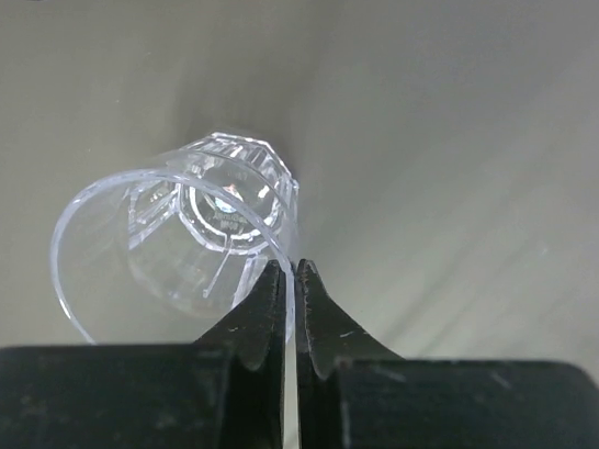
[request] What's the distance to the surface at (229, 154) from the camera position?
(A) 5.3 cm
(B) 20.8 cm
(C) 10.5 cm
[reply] B
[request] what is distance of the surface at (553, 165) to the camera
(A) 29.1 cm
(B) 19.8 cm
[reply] B
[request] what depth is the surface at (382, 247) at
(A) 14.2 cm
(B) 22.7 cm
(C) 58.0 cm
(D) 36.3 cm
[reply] B
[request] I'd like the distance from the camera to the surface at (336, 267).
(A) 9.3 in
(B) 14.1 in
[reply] A
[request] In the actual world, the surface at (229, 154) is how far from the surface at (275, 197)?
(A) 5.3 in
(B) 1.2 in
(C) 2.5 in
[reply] B
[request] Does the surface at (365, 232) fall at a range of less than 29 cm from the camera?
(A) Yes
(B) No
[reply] A
